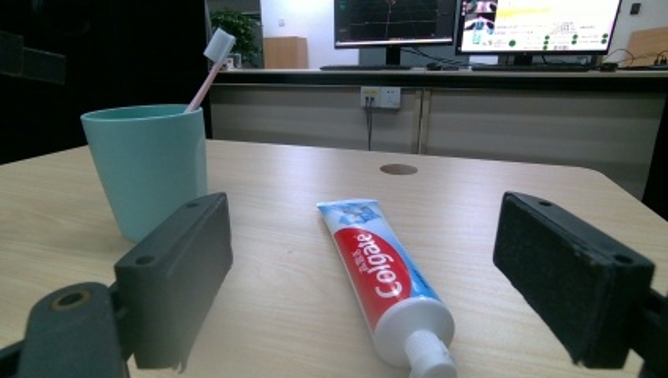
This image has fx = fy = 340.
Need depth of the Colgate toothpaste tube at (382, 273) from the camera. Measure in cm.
17.6 cm
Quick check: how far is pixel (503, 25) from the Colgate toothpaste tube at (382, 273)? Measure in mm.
1634 mm
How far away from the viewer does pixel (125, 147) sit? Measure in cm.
23.6 cm
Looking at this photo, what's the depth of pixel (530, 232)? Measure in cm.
7.1 cm
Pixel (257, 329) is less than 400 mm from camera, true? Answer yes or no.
yes
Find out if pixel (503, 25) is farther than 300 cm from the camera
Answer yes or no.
no
